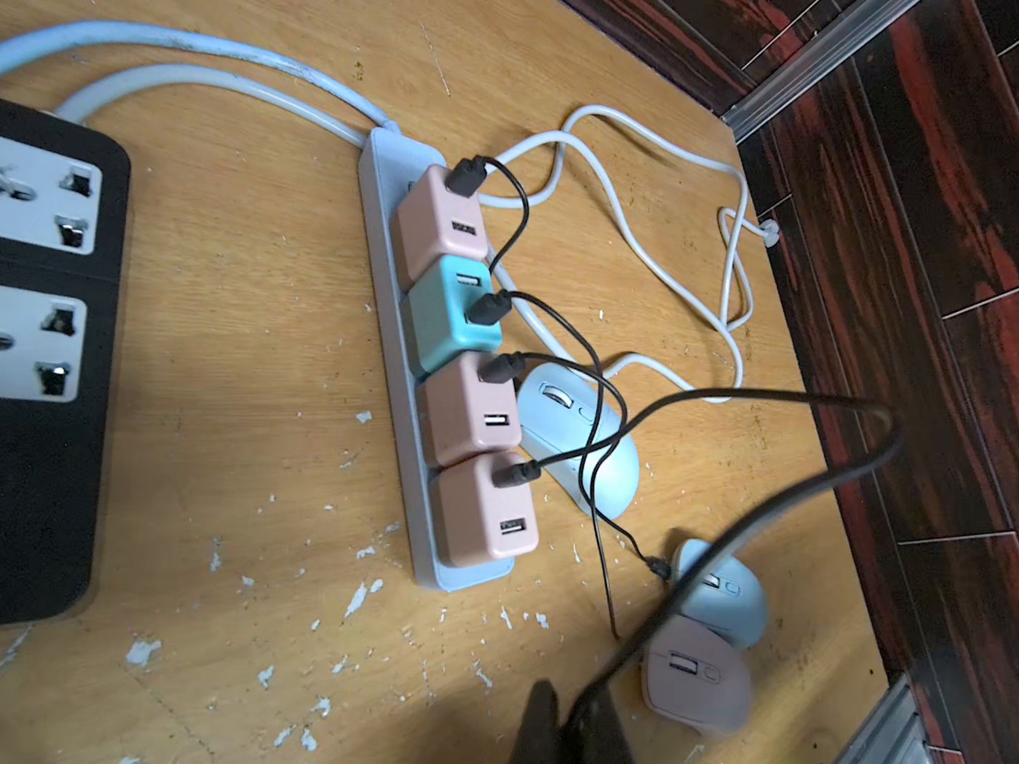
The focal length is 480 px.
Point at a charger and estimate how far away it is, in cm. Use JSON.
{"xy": [488, 529], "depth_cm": 19.1}
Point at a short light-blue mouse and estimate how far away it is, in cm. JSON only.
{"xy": [726, 604], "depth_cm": 34.1}
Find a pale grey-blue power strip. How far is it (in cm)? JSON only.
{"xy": [393, 163], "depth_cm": 25.7}
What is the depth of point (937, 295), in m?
0.55
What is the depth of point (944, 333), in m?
0.54
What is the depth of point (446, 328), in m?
0.20
